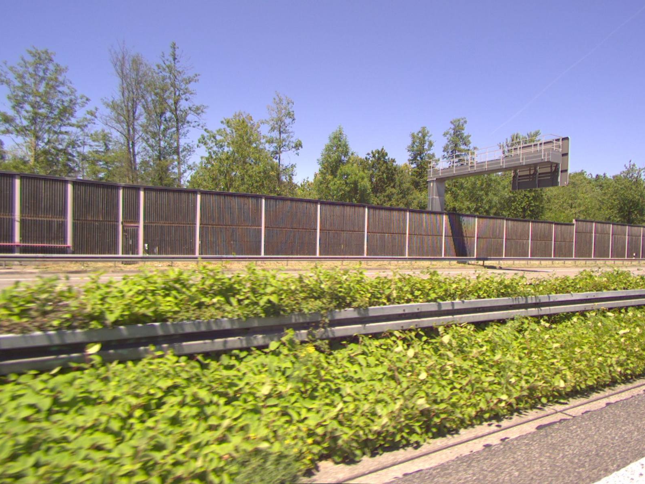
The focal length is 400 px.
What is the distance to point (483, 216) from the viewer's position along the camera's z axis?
35.8 meters

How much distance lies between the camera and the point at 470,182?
38506mm

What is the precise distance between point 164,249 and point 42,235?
561cm

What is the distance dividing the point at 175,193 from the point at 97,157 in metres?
6.62

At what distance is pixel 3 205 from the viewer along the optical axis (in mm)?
18512

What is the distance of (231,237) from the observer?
24392mm

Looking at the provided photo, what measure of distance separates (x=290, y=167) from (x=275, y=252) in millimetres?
6773

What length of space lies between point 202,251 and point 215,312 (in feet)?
68.2

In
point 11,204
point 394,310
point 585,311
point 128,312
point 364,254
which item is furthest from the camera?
point 364,254

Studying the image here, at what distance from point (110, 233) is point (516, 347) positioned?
21320 mm

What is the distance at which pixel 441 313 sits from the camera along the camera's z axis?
5062mm

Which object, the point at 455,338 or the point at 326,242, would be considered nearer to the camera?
the point at 455,338

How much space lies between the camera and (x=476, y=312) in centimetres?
534

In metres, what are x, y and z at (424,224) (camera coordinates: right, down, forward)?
(8.34, -1.34, 32.16)

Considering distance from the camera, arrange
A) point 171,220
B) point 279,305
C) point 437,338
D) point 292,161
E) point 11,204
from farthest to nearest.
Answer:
point 292,161, point 171,220, point 11,204, point 437,338, point 279,305

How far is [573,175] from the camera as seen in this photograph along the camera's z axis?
46638 millimetres

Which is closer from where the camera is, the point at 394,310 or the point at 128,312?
the point at 128,312

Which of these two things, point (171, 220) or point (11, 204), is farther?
point (171, 220)

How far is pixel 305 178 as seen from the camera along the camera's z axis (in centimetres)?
7856

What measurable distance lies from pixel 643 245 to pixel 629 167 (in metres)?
10.1

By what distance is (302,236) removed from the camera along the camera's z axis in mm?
26793

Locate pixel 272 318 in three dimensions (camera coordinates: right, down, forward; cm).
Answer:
(-48, 71, 386)

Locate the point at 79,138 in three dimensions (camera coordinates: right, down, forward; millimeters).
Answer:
(-15432, -6281, 25545)
